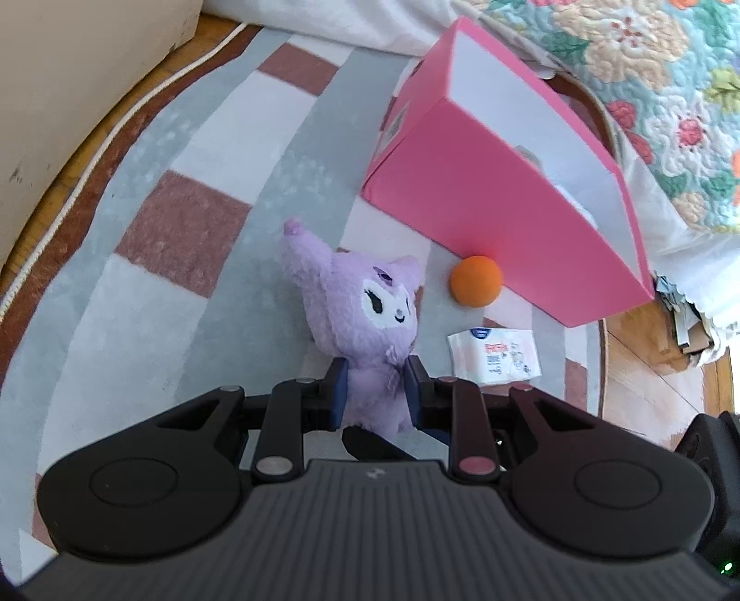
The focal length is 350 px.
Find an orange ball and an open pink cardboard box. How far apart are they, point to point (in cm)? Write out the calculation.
Orange ball: pixel (475, 281), depth ≈ 25.1 cm
Open pink cardboard box: pixel (500, 222), depth ≈ 24.2 cm
Gap across the image ≈ 4.7 cm
Depth gap = 25.1 - 24.2 = 0.9 cm
Total distance = √(gap across the image² + depth gap²) = √(4.7² + 0.9²) = 4.8 cm
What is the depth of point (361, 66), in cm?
32.6
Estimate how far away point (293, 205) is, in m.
0.23
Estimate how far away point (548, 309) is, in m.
0.33
